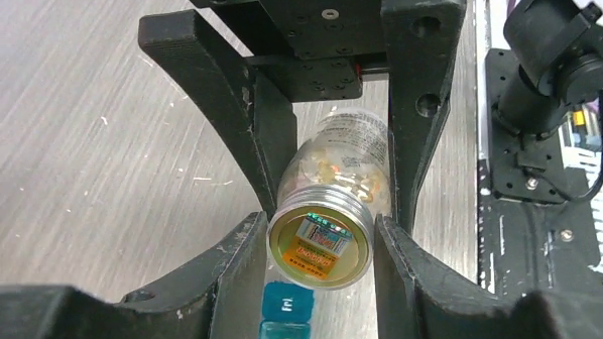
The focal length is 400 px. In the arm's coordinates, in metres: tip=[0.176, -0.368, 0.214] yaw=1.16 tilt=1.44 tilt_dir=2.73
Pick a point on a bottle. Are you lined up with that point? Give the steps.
Bottle: at (335, 184)
Going straight down, the gripper lands at: (317, 223)
Offset right in the picture ≈ 0.007 m
Offset up in the picture ≈ 0.013 m
Picture right, in the arm's axes = (cos(yaw), sin(yaw)) = (cos(1.16), sin(1.16)) = (0.399, 0.917)
Picture up, in the arm's axes = (-sin(yaw), cos(yaw)) = (-0.917, 0.399)
Move = offset right × picture right + offset up × picture up = 0.007 × (0.399, 0.917) + 0.013 × (-0.917, 0.399) = (-0.009, 0.012) m
Goal = tip + move = (0.176, -0.368) + (-0.009, 0.012) = (0.167, -0.356) m
Length of the move = √((-0.009)² + 0.012²) = 0.015 m
Lined up (within 0.02 m)? 0.015 < 0.02, so yes
